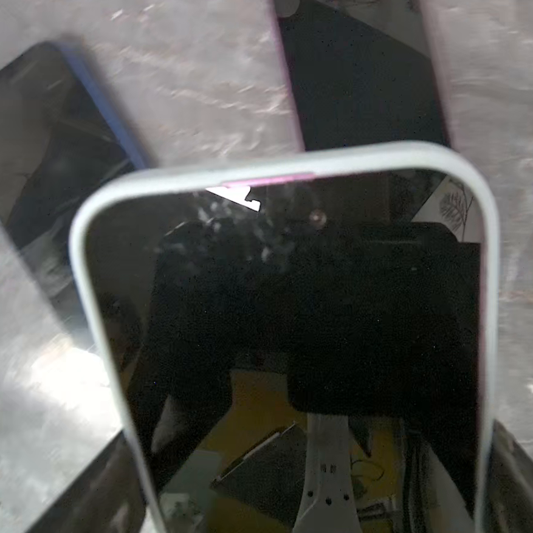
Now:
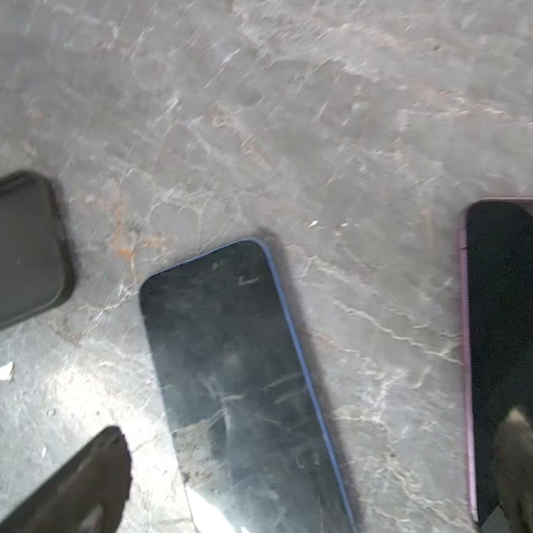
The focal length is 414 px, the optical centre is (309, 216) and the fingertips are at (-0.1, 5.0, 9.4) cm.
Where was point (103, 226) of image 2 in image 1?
out of view
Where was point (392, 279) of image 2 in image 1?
[209, 50]
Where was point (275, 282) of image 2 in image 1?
[82, 82]
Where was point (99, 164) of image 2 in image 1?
out of view
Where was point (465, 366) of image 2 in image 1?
[294, 114]
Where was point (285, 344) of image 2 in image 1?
[108, 138]
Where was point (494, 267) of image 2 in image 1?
[299, 4]
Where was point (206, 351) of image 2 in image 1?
[31, 167]
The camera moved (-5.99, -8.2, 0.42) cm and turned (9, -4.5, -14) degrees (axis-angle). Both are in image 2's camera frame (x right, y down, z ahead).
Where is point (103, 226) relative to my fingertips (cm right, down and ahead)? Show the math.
Same point in image 1: out of view, so can't triangulate
Depth by eye ≈ 22.8 cm
Right of the camera ≈ -11.5 cm
Down from the camera ≈ 0.6 cm
Offset = (right, down, depth) - fingertips = (-11.5, 0.6, 22.8) - (-0.1, 5.0, 9.4) = (-11.4, -4.4, 13.4) cm
If I closed now, would that point be between the fingertips? no
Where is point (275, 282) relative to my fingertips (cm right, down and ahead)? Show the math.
Same point in image 1: (82, 82)
Lens distortion: small
Without the rotation = (82, 82) rotated by (-9, 4.5, 14) degrees = (159, 111)
Shift in y = 111 - 282 = -171 px
Pixels from centre = 111 - 216 = -105 px
Depth = (focal length * move down - pixels from centre * move ahead) / shift = (414 * (-8.2) - (-105) * 0.42) / (-171) = (-3394.8 - (-44.1)) / (-171) = -3350.7 / (-171) = 19.6 cm
Right of the camera = (x - centre x) * depth / focal length = (275 - 309) * 19.6 / 414 = -1.6 cm
Down from the camera = (y - centre y) * depth / focal length = (282 - 216) * 19.6 / 414 = 3.1 cm
Offset = (right, down, depth) - fingertips = (-1.6, 3.1, 19.6) - (-0.1, 5.0, 9.4) = (-1.5, -1.9, 10.2) cm
If I closed now, would that point be between the fingertips? no
